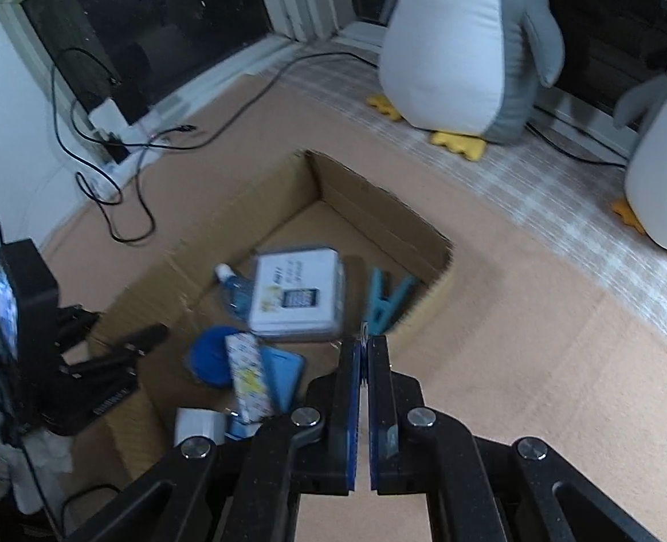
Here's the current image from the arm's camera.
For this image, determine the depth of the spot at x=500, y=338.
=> Roughly 237 millimetres.
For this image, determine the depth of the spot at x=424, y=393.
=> Roughly 233 millimetres.
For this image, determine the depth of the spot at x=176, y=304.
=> Roughly 301 millimetres.
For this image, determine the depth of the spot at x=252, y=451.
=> Roughly 68 millimetres.
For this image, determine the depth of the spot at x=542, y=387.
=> Roughly 211 millimetres.
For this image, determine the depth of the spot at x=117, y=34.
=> Roughly 377 millimetres.
